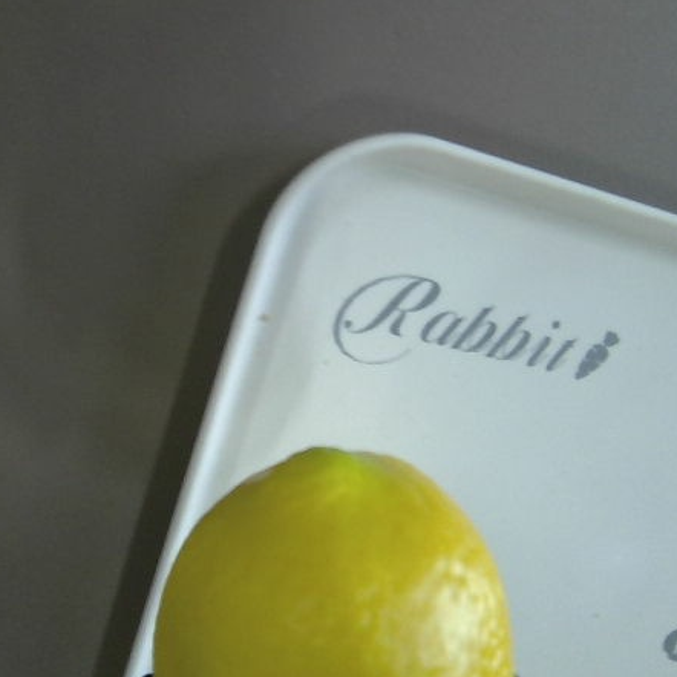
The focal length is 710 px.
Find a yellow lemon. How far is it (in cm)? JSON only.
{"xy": [336, 567], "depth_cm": 11.5}
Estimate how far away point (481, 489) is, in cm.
22.2
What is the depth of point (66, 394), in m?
0.188
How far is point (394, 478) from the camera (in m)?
0.131
